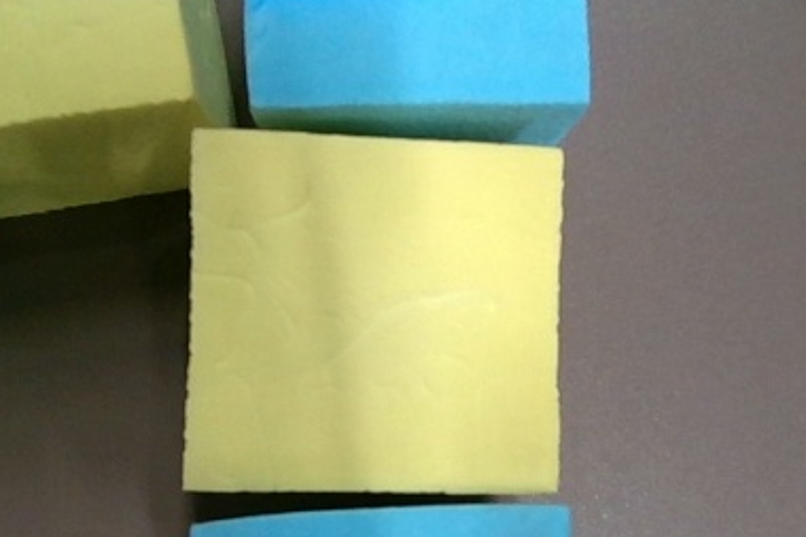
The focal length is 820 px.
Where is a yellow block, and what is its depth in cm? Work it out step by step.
Pixel: (376, 310)
Edge pixels: (191, 309), (556, 314)
Apparent span = sqrt((556 - 191)^2 + (314 - 309)^2) = 365 px
Physical span: about 6.0 cm
Distance = focal length * physical span / apparent span = 820 * 6.0 / 365 = 13.5 cm
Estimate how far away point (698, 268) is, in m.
0.206
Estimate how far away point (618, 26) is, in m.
0.206
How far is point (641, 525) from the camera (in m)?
0.202
